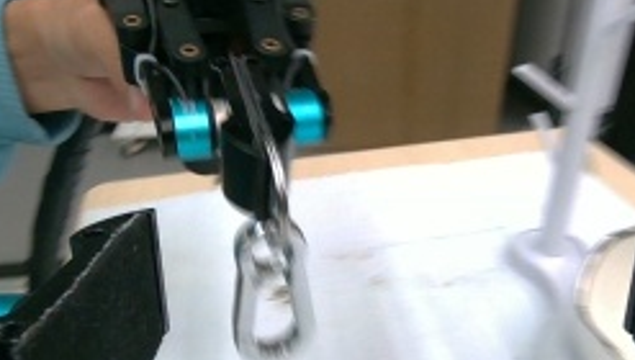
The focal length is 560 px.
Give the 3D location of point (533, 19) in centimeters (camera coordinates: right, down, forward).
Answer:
(95.2, -70.4, 247.1)

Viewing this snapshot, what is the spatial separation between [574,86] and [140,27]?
0.986 feet

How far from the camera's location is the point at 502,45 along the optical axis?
2.103 m

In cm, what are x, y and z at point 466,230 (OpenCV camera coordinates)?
(13.4, 4.5, 49.4)

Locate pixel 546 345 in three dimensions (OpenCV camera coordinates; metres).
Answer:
(0.148, 0.107, 0.350)

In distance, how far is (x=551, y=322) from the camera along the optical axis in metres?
0.368

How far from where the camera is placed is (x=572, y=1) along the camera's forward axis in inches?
87.20

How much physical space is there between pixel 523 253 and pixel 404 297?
4.13 inches

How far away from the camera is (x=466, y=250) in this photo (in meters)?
0.465

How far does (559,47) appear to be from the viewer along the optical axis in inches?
91.92

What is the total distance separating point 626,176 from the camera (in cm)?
60.9

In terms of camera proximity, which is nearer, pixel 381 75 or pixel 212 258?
pixel 212 258

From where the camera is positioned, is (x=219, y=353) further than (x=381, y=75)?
No

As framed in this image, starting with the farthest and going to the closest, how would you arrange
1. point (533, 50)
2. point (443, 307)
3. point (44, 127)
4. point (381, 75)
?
point (533, 50), point (381, 75), point (443, 307), point (44, 127)

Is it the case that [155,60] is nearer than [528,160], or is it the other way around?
[155,60]

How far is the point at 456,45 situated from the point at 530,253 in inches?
69.24

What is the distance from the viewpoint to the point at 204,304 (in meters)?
0.420

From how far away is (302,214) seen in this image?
52.9 centimetres

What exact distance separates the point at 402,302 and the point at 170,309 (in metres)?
0.173

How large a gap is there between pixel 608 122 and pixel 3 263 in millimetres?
1750

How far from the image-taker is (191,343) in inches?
15.12

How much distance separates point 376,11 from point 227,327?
5.661 feet

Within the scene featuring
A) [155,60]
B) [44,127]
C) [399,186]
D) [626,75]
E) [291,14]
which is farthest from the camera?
[626,75]
